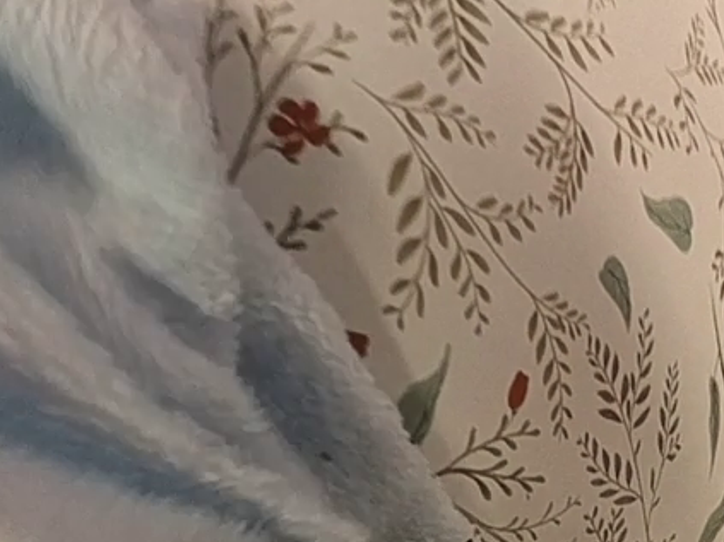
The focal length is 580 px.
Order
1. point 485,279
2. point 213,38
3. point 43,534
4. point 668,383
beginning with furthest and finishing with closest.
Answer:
point 668,383 → point 485,279 → point 213,38 → point 43,534

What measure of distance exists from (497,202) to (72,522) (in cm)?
11.9

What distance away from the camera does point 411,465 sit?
0.403 feet

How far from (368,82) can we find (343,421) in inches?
2.93

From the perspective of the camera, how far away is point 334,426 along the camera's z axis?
0.380 ft

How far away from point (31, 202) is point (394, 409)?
0.085 m

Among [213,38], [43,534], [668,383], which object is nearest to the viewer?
[43,534]

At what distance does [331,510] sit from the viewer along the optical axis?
116mm

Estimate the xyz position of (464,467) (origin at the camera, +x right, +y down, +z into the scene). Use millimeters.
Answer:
(25, 48, 136)

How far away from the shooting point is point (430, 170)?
134mm

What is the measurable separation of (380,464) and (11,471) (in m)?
0.075

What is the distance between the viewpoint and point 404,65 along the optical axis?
0.132m

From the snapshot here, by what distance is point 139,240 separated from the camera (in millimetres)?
99

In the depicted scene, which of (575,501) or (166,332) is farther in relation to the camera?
(575,501)

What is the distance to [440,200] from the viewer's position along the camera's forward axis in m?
0.135

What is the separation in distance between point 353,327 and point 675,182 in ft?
0.424

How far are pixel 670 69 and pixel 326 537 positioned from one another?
0.188 m

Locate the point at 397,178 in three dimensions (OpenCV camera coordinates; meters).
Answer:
(0.008, -0.021, 0.130)

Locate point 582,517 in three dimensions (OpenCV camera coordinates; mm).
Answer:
(66, 74, 156)

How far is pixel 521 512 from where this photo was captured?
0.145 m

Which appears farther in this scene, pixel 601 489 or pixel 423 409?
pixel 601 489

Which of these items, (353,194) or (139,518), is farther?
(353,194)

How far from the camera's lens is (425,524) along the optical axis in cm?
12.5
